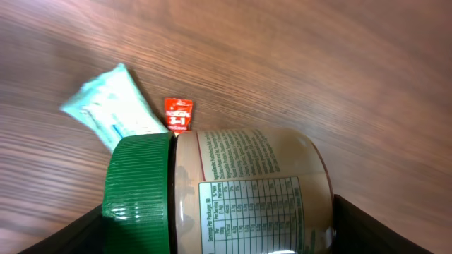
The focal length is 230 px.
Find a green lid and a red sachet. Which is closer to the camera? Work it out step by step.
Green lid: at (135, 197), depth ≈ 7.3 cm
Red sachet: at (178, 106), depth ≈ 28.8 cm
Compare the depths: 7.3 < 28.8
Answer: green lid
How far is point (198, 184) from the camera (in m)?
0.073
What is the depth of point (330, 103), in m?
0.345
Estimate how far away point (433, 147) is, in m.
0.418
